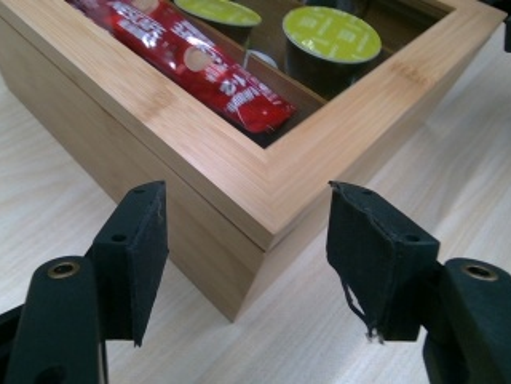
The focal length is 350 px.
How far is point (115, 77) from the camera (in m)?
0.135
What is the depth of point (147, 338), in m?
0.161
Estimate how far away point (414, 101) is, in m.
0.145
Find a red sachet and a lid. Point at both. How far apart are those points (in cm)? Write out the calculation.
Red sachet: pixel (144, 23), depth ~ 17.3 cm
Lid: pixel (324, 31), depth ~ 18.2 cm
Gap across the image ~ 9.3 cm
Depth gap = 18.2 - 17.3 = 0.9 cm
Total distance = sqrt(gap across the image**2 + depth gap**2) = sqrt(9.3**2 + 0.9**2) = 9.3 cm
